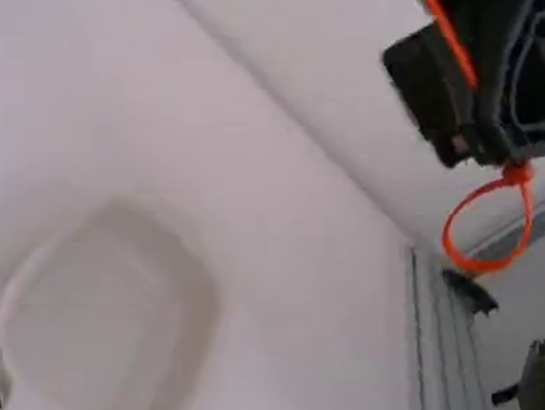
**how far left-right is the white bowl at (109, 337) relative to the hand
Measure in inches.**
left 4.2

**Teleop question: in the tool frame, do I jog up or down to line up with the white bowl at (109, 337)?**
down

